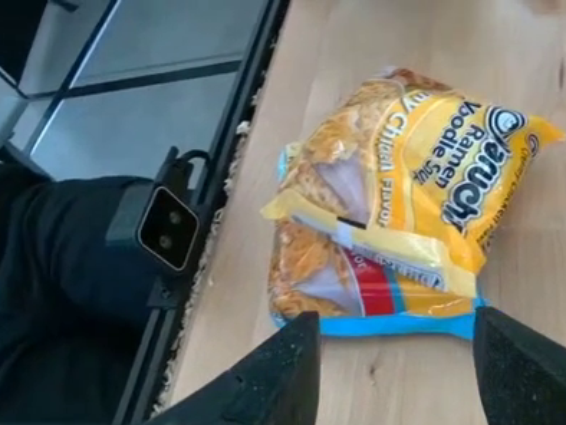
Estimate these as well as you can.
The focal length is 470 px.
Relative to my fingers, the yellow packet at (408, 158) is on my right.
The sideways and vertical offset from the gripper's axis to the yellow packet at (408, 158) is 2 centimetres right and 2 centimetres up.
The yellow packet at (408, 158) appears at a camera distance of 23 centimetres.
